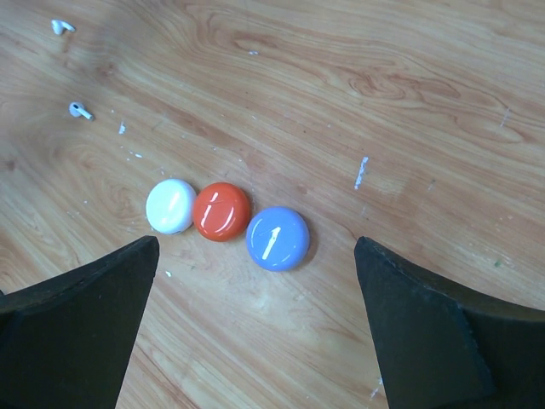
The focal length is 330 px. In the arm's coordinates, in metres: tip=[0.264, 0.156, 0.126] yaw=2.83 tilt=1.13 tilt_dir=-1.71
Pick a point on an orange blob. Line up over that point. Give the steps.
Orange blob: at (222, 213)
Where the gripper would land: (311, 261)
Offset right in the picture ~ -0.066 m
Offset up in the picture ~ 0.038 m
Picture right, in the arm's axes = (cos(yaw), sin(yaw)) = (cos(2.83), sin(2.83)) = (-0.952, 0.307)
Picture up, in the arm's axes = (-sin(yaw), cos(yaw)) = (-0.307, -0.952)
Move = offset right * picture right + offset up * picture up = -0.066 * (-0.952, 0.307) + 0.038 * (-0.307, -0.952) = (0.051, -0.056) m
New position = tip + move = (0.264, 0.156) + (0.051, -0.056) = (0.315, 0.100) m
Length of the move = sqrt(0.051**2 + (-0.056)**2) = 0.076 m
Lined up before moving (within 0.02 m)? 0.076 >= 0.02, so no
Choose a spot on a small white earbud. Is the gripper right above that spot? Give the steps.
Small white earbud: at (77, 108)
Where the gripper would land: (311, 261)
Offset right in the picture ~ -0.259 m
Offset up in the picture ~ 0.172 m
Picture right, in the arm's axes = (cos(yaw), sin(yaw)) = (cos(2.83), sin(2.83)) = (-0.952, 0.307)
Picture up, in the arm's axes = (-sin(yaw), cos(yaw)) = (-0.307, -0.952)
Move = offset right * picture right + offset up * picture up = -0.259 * (-0.952, 0.307) + 0.172 * (-0.307, -0.952) = (0.194, -0.243) m
New position = tip + move = (0.264, 0.156) + (0.194, -0.243) = (0.458, -0.087) m
Length of the move = sqrt(0.194**2 + (-0.243)**2) = 0.311 m
Lined up (within 0.02 m)? 0.311 >= 0.02, so no
